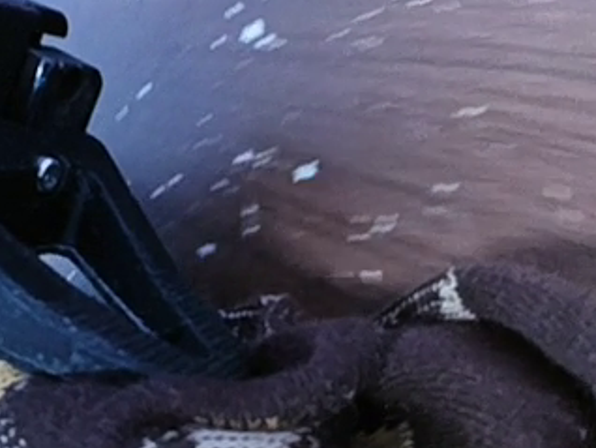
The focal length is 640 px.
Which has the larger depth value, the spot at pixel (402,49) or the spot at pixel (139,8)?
The spot at pixel (139,8)
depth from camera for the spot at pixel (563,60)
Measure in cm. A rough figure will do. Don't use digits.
Ten centimetres
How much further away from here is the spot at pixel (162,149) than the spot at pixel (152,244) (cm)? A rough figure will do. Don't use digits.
Four centimetres
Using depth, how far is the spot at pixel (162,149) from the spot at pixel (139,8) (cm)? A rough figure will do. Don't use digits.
Six centimetres
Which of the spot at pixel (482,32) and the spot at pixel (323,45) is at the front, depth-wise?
The spot at pixel (482,32)
